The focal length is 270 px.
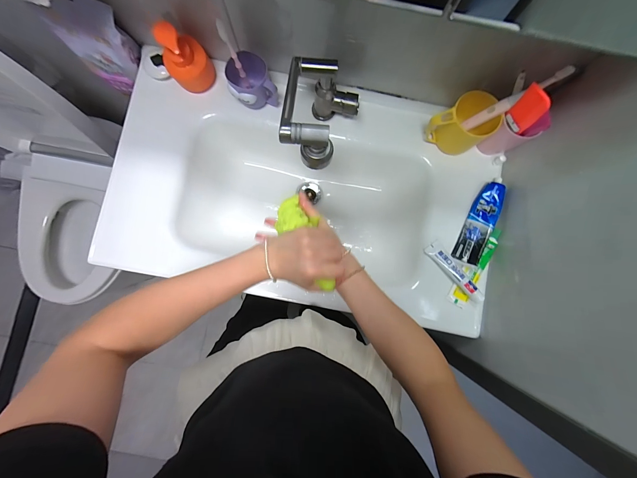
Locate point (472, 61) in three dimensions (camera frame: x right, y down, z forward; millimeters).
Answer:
(279, -323, 490)

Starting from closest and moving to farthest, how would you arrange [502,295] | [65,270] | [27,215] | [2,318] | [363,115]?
[502,295], [363,115], [27,215], [65,270], [2,318]

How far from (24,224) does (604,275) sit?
1538 mm

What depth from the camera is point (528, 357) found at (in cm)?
50.1

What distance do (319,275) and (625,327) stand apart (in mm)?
389

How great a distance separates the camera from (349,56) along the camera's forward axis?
0.565 m

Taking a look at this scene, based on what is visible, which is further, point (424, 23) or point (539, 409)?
point (424, 23)

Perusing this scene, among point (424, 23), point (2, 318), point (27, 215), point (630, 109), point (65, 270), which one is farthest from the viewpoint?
point (2, 318)

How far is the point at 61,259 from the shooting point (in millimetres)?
1069

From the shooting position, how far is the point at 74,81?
1073 millimetres

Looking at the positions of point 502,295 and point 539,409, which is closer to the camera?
point 539,409

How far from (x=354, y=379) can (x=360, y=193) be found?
441mm

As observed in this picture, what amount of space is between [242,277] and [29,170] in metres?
1.109

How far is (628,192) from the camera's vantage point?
36.6cm

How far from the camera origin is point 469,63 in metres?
0.494

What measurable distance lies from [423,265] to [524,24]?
61.3 cm

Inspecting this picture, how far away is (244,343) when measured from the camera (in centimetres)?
42.6

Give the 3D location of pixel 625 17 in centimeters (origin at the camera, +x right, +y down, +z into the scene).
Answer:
(45.4, -32.9, 40.0)

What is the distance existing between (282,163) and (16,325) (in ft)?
5.199

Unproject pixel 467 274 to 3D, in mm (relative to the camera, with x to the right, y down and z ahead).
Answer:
(318, 76, 576)

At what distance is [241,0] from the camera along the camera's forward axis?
0.502 metres

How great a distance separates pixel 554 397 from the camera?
0.448 metres

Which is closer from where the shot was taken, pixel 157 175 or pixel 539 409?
pixel 539 409
